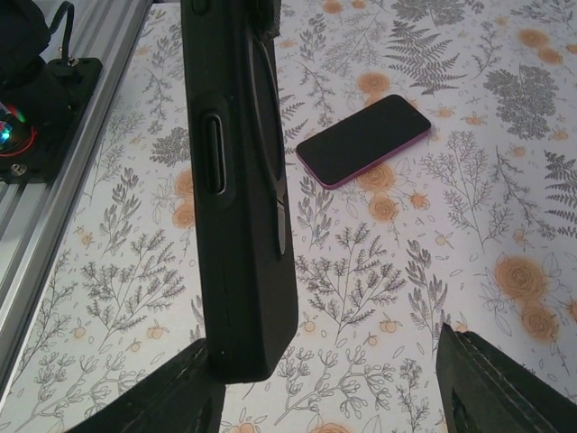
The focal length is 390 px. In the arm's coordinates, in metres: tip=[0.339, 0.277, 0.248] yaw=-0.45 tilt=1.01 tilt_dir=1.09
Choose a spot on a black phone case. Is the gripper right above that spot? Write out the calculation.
Black phone case: pixel (232, 95)
Spot straight below the gripper: (329, 430)
Error right in the picture ≈ -0.025 m
Error up in the picture ≈ 0.048 m
Picture right, in the arm's axes = (cos(yaw), sin(yaw)) = (cos(-0.45), sin(-0.45)) = (0.900, -0.435)
Picture up, in the arm's axes = (-sin(yaw), cos(yaw)) = (0.435, 0.900)
Move = error right × picture right + error up × picture up = -0.025 × (0.900, -0.435) + 0.048 × (0.435, 0.900) = (-0.002, 0.054) m
Target = tip + move = (0.339, 0.277) + (-0.002, 0.054) = (0.337, 0.331) m
Length of the move = √((-0.002)² + 0.054²) = 0.054 m
Lined up (within 0.02 m)? 0.054 ≥ 0.02, so no
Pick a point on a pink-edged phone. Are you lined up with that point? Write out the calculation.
Pink-edged phone: pixel (349, 148)
Spot straight below the gripper: (329, 430)
Error right in the picture ≈ 0.018 m
Error up in the picture ≈ 0.273 m
Picture right, in the arm's axes = (cos(yaw), sin(yaw)) = (cos(-0.45), sin(-0.45)) = (0.900, -0.435)
Picture up, in the arm's axes = (-sin(yaw), cos(yaw)) = (0.435, 0.900)
Move = error right × picture right + error up × picture up = 0.018 × (0.900, -0.435) + 0.273 × (0.435, 0.900) = (0.135, 0.238) m
Target = tip + move = (0.339, 0.277) + (0.135, 0.238) = (0.474, 0.515) m
Length of the move = √(0.135² + 0.238²) = 0.274 m
Lined up (within 0.02 m)? 0.274 ≥ 0.02, so no
